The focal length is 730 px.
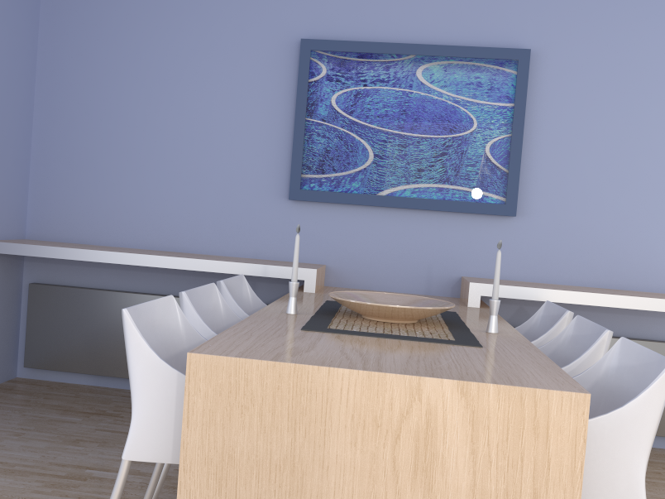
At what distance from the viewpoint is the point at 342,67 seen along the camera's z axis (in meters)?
4.08

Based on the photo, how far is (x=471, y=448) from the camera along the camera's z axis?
1820 millimetres

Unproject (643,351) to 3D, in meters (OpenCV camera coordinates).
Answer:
(0.94, 0.31, 2.27)

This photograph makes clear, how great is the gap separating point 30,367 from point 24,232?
80 cm

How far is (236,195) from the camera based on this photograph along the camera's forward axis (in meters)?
4.23

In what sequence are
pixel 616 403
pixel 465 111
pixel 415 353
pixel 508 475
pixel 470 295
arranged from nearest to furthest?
pixel 508 475
pixel 415 353
pixel 616 403
pixel 470 295
pixel 465 111

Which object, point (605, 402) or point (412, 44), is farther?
point (412, 44)

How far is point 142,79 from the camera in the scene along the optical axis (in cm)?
426

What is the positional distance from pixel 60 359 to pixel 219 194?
1357 mm

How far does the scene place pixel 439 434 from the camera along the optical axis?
183 cm

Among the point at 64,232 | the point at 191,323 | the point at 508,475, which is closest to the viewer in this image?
the point at 508,475

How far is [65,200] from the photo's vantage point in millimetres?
4319

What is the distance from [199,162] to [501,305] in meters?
1.90

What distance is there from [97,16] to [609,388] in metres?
3.47

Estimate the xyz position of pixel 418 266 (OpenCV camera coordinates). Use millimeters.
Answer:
(485, 98, 4147)

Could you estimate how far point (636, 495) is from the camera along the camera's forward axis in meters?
1.94

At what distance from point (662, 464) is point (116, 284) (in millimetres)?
3119

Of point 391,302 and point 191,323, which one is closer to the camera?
point 191,323

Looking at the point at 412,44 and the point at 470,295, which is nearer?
the point at 470,295

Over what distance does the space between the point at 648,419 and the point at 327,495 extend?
0.86 meters

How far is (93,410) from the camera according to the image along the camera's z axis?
3.81 m

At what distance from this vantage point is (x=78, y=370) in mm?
4257

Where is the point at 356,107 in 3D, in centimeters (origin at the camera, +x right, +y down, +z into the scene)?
(13, -79, 408)
